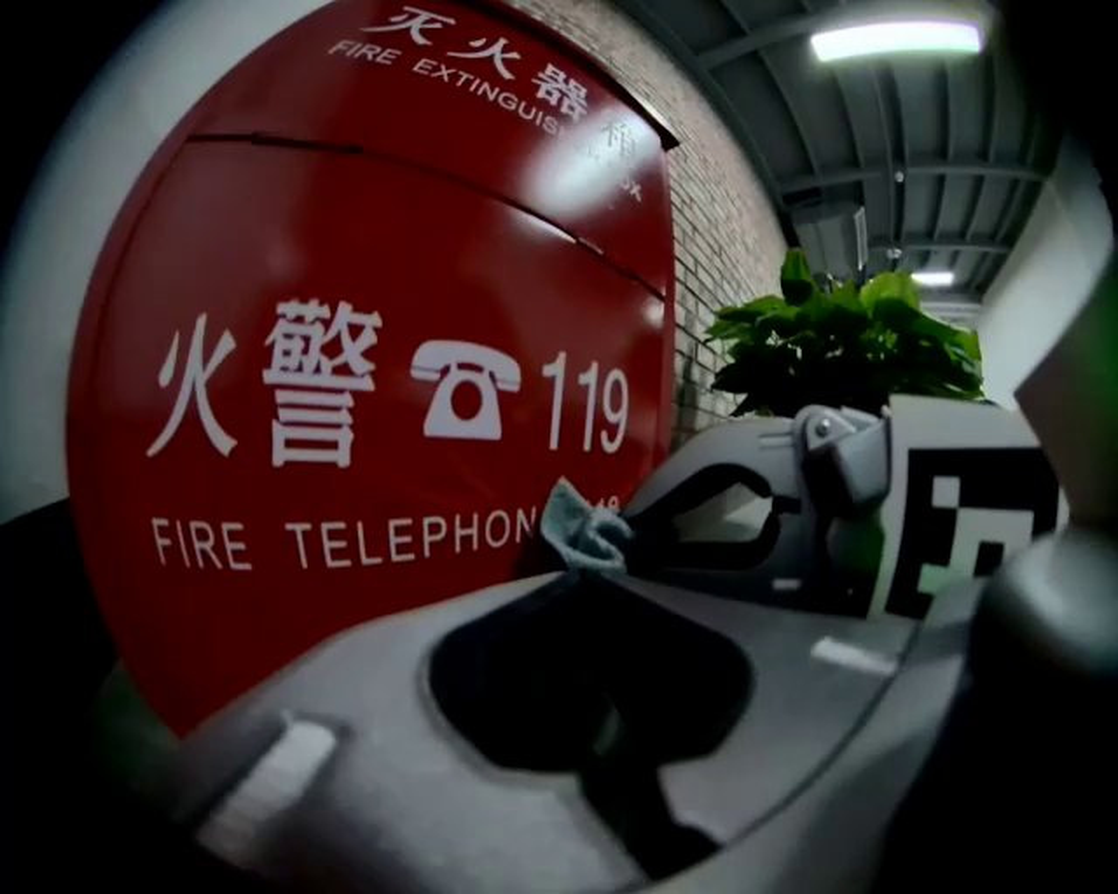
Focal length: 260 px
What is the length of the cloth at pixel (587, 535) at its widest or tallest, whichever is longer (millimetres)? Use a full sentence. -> In the real world, the longest dimension of the cloth at pixel (587, 535) is about 48 millimetres.
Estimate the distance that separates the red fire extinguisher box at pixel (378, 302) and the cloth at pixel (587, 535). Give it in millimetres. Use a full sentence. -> The real-world distance between the red fire extinguisher box at pixel (378, 302) and the cloth at pixel (587, 535) is approximately 135 millimetres.
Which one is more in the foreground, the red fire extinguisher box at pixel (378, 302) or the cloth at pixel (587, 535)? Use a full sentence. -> Looking at the red fire extinguisher box at pixel (378, 302) and the cloth at pixel (587, 535), what sits nearer the lens is the red fire extinguisher box.
